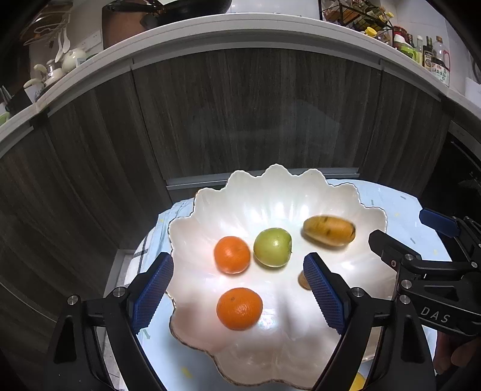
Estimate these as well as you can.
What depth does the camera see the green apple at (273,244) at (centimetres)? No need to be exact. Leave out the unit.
20

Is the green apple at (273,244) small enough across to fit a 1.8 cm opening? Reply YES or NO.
NO

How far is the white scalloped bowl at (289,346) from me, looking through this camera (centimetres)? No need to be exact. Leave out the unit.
15

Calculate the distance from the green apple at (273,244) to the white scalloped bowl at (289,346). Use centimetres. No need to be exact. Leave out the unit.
12

